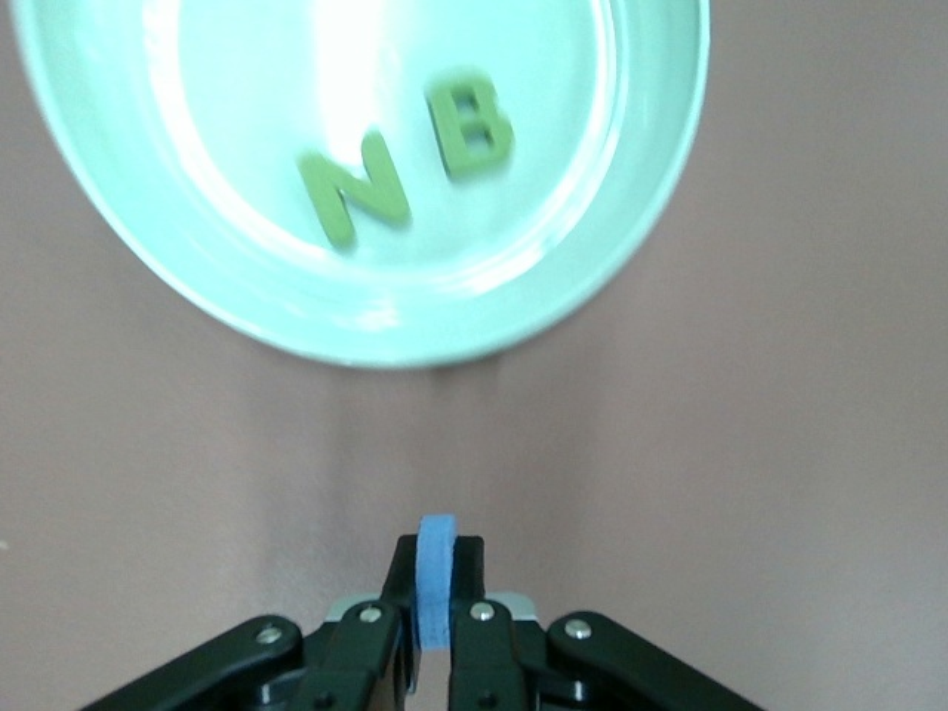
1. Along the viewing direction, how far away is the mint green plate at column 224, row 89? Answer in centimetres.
18.4
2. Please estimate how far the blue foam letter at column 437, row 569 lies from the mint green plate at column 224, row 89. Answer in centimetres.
16.2
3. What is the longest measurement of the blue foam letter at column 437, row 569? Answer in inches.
1.4
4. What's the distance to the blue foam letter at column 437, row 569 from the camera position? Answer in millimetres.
138
